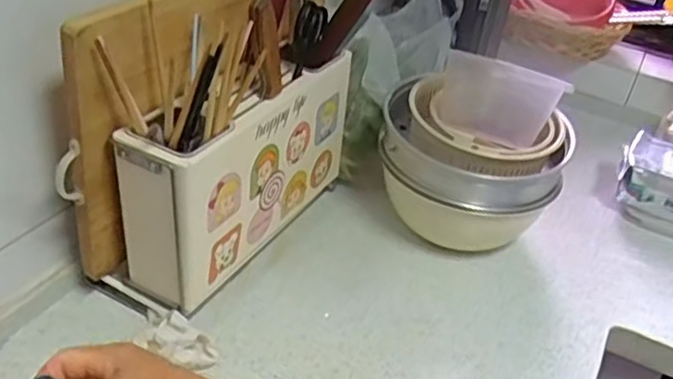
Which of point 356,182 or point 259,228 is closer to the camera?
point 259,228

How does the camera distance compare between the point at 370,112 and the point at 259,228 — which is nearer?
the point at 259,228

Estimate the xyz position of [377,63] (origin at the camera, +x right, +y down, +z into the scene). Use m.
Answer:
(0.062, -0.193, 1.005)

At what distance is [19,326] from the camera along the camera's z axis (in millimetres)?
737

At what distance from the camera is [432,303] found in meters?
0.841

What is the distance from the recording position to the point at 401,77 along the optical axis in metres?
1.022

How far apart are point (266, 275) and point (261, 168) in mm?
170

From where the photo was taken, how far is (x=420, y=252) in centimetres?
93.0

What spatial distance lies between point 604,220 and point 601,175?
0.352 ft

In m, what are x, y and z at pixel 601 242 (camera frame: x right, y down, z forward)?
(0.405, 0.081, 1.007)

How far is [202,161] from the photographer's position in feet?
2.114

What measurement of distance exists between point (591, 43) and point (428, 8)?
0.373m

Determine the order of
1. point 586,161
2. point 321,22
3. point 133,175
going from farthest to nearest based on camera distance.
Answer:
point 586,161, point 321,22, point 133,175

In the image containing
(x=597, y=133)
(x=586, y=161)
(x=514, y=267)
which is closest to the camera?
(x=514, y=267)

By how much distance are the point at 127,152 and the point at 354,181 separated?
0.443m

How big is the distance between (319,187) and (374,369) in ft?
0.941

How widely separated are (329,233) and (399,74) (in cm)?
27.6

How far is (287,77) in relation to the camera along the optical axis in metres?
0.811

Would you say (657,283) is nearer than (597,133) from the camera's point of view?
Yes

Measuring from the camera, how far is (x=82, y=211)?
702 mm

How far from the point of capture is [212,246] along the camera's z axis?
0.724 meters

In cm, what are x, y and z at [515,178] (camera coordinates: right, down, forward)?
(22.0, -1.3, 81.3)

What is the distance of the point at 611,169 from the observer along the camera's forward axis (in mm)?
1135
